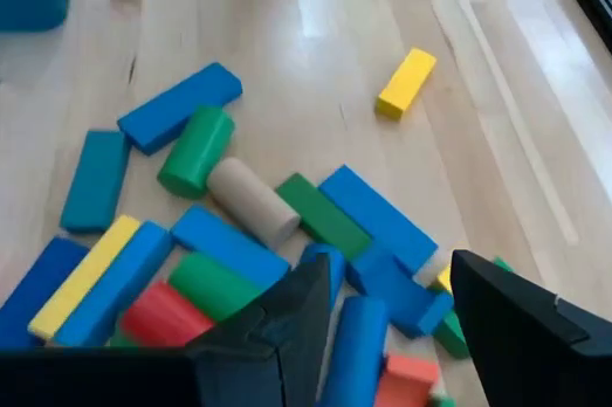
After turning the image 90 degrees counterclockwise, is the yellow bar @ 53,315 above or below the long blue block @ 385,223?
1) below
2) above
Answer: 1)
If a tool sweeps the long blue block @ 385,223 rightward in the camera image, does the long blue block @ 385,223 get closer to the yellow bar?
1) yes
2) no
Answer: 2)
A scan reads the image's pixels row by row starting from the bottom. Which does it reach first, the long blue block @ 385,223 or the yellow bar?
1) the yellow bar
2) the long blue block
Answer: 1)
